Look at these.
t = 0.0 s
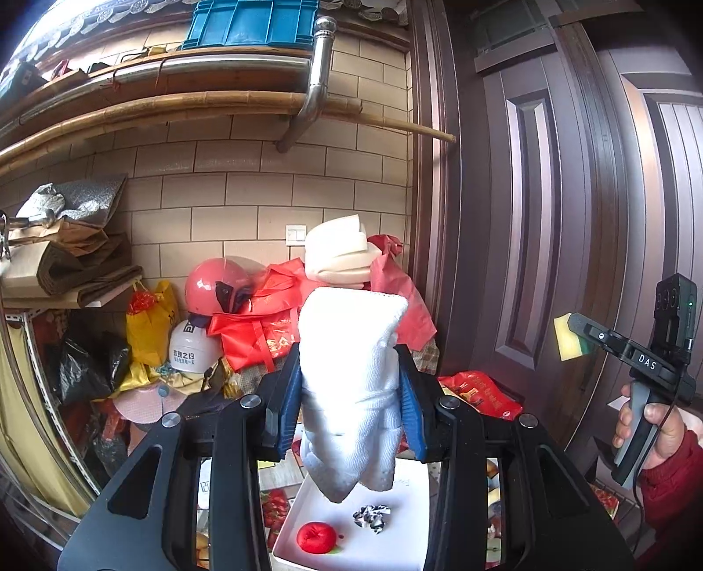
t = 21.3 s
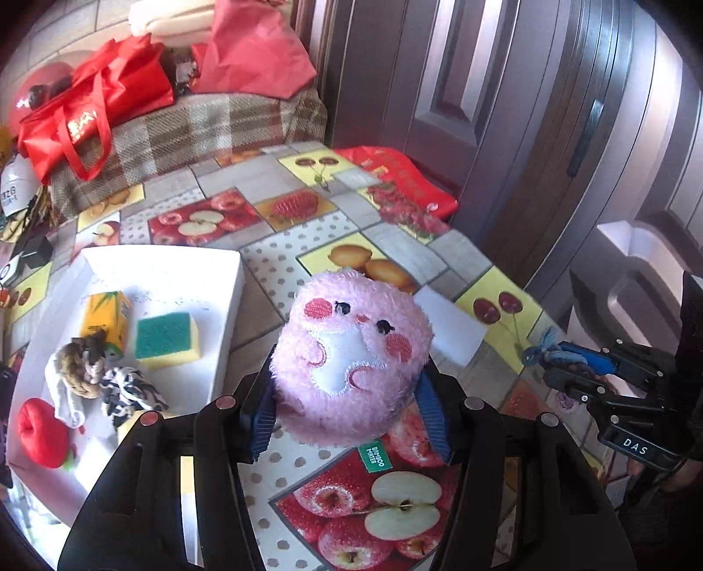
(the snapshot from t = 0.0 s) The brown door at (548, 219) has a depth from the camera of 71.5 cm.
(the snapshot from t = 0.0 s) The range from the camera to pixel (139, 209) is 80.8 cm.
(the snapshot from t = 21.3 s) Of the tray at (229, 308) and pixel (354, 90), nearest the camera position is the tray at (229, 308).
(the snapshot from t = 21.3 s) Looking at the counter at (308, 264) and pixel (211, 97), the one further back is pixel (211, 97).
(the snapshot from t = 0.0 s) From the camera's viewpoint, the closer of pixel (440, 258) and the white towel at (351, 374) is the white towel at (351, 374).
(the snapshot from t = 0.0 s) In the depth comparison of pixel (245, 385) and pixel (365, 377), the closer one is pixel (365, 377).
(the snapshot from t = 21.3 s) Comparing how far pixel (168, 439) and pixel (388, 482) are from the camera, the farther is pixel (388, 482).
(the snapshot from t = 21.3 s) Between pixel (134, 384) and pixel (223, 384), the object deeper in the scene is pixel (223, 384).
